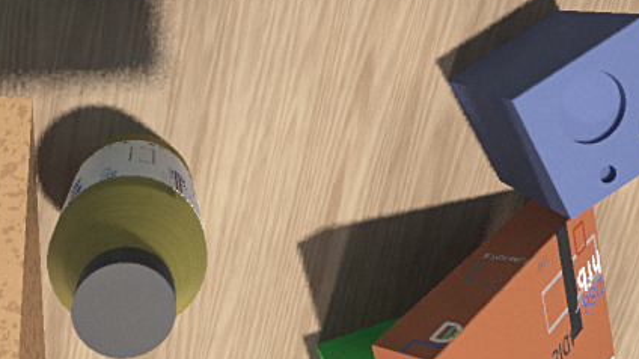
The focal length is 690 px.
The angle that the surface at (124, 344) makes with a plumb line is 90°.
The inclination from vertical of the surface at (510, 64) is 0°.
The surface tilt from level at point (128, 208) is 61°.
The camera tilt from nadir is 21°.
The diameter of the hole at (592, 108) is 3 cm.
